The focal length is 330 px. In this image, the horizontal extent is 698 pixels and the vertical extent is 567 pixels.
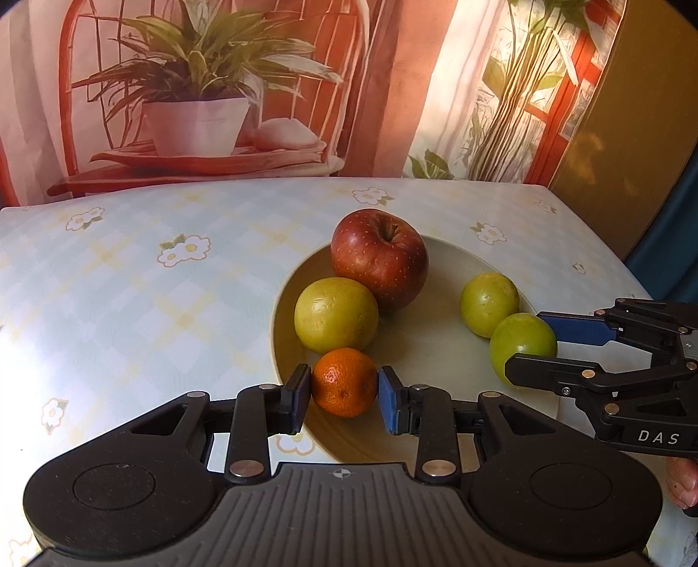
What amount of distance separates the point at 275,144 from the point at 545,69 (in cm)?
48.7

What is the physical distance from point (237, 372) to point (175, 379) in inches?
1.51

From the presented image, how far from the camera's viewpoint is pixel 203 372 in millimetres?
179

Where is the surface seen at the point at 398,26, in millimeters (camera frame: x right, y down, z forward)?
(73, -350, 313)

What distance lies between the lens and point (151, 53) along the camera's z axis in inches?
9.97

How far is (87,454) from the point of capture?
51mm

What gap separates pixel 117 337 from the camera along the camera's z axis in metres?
0.18

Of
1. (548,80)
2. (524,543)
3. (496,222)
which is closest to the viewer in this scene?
(524,543)

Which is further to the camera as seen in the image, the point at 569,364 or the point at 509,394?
the point at 509,394

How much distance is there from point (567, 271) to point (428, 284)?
211 mm

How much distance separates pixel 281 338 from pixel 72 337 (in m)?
0.15

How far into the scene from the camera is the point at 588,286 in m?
0.31

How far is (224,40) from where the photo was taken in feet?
0.90

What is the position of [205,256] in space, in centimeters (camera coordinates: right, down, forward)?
(-10.7, -3.0, 24.0)

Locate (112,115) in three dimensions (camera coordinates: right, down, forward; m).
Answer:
(-0.294, -0.231, 0.293)

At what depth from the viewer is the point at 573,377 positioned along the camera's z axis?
12.8cm

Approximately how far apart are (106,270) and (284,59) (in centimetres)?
30.9

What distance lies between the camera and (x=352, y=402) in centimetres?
14.1

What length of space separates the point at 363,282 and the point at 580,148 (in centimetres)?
68.2

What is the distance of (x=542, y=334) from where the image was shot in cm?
17.1

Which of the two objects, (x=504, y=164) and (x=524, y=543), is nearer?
(x=524, y=543)

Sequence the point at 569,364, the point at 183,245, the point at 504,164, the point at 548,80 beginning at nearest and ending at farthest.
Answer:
the point at 569,364
the point at 183,245
the point at 548,80
the point at 504,164

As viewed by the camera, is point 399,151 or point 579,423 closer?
point 579,423
